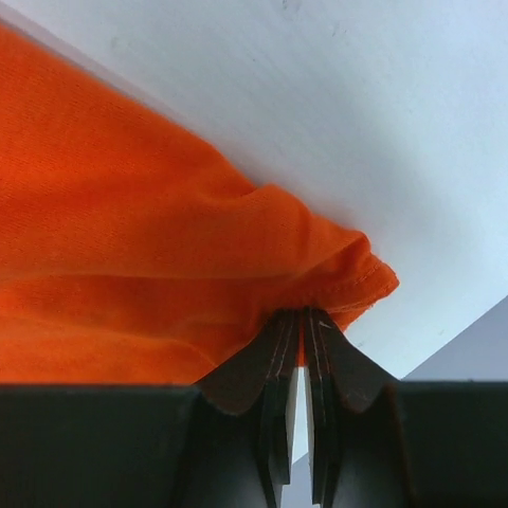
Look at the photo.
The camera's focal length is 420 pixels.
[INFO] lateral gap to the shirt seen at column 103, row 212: 4.1 cm to the left
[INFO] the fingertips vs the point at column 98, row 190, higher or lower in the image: lower
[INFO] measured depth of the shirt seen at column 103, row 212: 9.2 cm
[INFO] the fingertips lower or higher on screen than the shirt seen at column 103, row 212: lower
